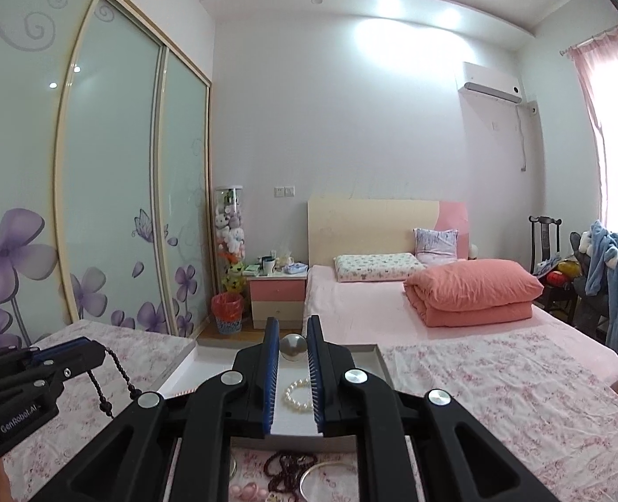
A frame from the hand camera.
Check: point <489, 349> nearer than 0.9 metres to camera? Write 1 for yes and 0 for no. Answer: 1
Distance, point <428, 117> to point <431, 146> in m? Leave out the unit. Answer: 0.29
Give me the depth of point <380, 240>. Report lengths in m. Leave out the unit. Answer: 2.26
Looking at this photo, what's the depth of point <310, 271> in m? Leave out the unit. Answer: 2.15
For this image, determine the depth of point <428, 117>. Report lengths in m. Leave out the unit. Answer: 2.15
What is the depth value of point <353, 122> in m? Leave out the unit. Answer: 2.19
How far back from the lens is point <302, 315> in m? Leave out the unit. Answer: 2.07
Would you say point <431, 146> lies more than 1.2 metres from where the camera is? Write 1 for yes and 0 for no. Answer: 1
